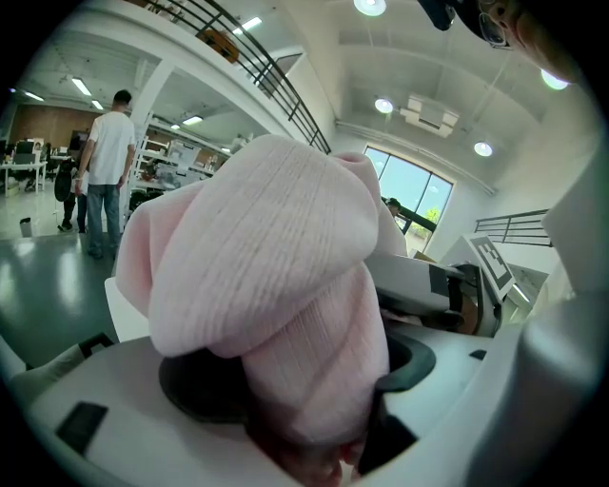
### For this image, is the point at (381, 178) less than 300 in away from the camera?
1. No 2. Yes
2.

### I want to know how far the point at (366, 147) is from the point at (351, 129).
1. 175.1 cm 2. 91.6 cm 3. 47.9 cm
2.

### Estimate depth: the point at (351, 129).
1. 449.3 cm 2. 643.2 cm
1.

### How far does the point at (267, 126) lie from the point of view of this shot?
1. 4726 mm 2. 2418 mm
2.

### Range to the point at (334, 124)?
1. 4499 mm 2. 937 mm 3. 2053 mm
1.

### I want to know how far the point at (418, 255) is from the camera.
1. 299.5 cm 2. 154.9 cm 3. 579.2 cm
1.

